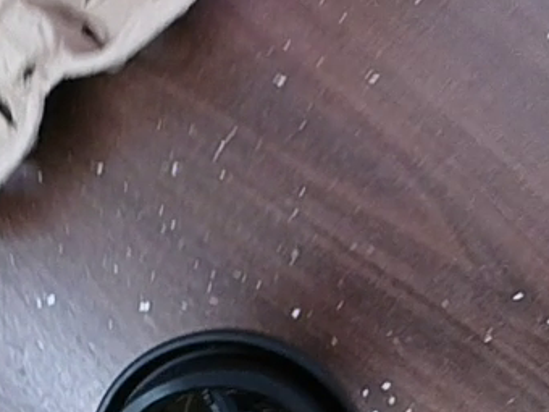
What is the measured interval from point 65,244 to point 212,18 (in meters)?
0.14

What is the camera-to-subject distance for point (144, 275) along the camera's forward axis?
0.26 metres

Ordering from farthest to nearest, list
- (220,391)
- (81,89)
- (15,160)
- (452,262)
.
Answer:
(81,89), (452,262), (15,160), (220,391)

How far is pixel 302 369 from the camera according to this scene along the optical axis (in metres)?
0.15

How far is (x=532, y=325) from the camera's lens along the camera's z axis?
0.24 m

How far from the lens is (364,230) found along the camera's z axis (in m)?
0.26

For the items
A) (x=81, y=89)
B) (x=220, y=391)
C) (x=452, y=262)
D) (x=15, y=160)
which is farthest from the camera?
(x=81, y=89)

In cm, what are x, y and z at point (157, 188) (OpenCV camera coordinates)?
(-5.8, -0.9, 26.8)

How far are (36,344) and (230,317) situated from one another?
0.10 m

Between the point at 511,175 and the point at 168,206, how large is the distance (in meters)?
0.17

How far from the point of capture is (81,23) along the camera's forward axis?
0.29 m

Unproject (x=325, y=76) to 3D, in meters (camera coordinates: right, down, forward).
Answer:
(0.026, -0.067, 0.277)

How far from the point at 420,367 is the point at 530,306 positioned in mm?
64

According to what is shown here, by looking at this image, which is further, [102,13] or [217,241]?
[102,13]

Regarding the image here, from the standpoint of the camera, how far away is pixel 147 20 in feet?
0.79

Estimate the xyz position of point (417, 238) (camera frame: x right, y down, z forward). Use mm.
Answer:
(68, 15, 256)

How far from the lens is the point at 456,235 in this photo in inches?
10.07

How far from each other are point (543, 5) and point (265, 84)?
17.1 cm

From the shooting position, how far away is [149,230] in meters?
0.26

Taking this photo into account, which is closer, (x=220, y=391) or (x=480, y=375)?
(x=220, y=391)

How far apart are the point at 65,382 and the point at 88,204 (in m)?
0.09

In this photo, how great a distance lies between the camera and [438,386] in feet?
0.79

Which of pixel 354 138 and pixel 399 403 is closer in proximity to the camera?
pixel 399 403
